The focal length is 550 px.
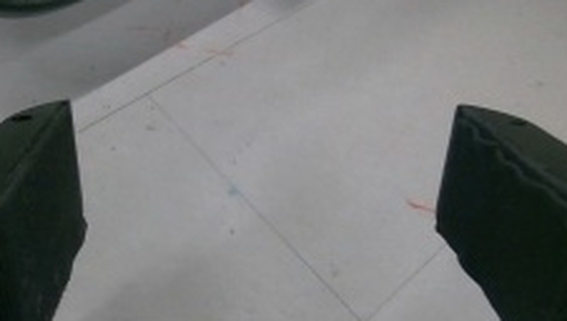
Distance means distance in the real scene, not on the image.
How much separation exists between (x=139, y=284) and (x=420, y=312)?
0.241 ft

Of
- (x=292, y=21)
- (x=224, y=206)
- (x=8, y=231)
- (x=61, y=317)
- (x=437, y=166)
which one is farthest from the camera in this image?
(x=292, y=21)

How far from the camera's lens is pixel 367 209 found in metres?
0.160

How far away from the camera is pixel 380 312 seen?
14.3cm

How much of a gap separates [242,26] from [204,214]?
0.247 feet

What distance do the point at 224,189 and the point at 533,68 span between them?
125 mm

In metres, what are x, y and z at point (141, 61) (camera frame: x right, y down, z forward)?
(-0.046, -0.032, 0.174)

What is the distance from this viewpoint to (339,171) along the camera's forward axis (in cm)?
16.6

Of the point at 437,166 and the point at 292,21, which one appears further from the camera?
the point at 292,21

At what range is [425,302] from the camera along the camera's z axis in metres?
0.147

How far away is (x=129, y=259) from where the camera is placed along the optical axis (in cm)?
13.7

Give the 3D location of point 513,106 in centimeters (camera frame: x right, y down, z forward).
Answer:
(7.7, -1.8, 19.5)

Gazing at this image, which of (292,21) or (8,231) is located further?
(292,21)

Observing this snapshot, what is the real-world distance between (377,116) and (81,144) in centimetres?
9.3

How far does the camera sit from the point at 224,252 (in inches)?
5.64

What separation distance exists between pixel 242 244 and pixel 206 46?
73 millimetres

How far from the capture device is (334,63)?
19.0 centimetres

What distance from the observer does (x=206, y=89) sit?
0.173 m

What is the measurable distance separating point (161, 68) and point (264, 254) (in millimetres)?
70

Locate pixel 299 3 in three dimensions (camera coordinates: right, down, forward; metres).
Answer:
(0.005, -0.057, 0.203)

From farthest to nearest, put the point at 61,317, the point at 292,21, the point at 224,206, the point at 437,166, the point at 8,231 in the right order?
the point at 292,21 → the point at 437,166 → the point at 224,206 → the point at 61,317 → the point at 8,231

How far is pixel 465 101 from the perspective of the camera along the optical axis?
7.58 inches

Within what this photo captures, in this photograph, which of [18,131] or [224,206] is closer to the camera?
[18,131]
